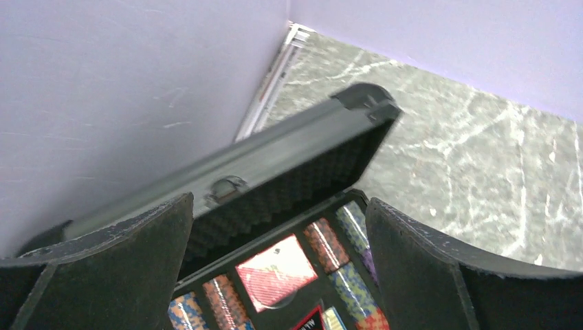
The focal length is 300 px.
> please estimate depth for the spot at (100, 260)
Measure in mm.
77 mm
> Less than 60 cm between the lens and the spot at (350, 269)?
yes
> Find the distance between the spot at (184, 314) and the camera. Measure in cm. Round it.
37 cm
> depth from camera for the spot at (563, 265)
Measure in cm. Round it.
47 cm
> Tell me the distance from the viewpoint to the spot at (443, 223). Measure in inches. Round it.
19 in
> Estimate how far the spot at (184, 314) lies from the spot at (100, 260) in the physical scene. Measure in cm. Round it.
35 cm
